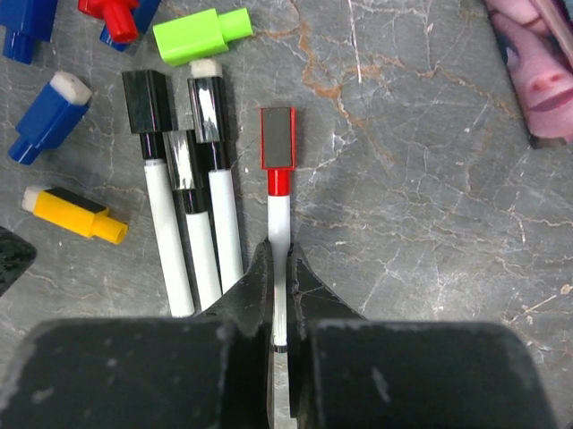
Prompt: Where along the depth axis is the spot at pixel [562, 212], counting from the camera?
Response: It's roughly 14.3 cm from the lens.

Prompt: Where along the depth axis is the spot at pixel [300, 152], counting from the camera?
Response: It's roughly 14.3 cm from the lens.

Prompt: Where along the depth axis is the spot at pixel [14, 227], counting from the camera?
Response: It's roughly 15.5 cm from the lens.

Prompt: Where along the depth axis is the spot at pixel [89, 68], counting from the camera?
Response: It's roughly 13.9 cm from the lens.

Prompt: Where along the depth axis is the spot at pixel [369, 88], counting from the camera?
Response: It's roughly 13.6 cm from the lens.

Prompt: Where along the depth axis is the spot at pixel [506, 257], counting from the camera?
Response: It's roughly 14.8 cm from the lens.

